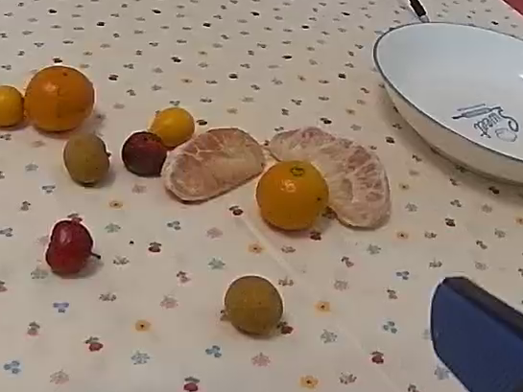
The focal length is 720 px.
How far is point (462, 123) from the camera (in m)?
0.502
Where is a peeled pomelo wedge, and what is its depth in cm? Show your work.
Location: (212, 163)
Opposite edges: (197, 135), (227, 193)
Span in the image = √((227 - 197)² + (193 - 135)²) = 65 px
Physical span ≈ 3.8 cm
Depth = focal length × physical span / span in the image = 720 × 3.8 / 65 = 42.1 cm
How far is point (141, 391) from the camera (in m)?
0.287
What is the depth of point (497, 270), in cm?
37.6
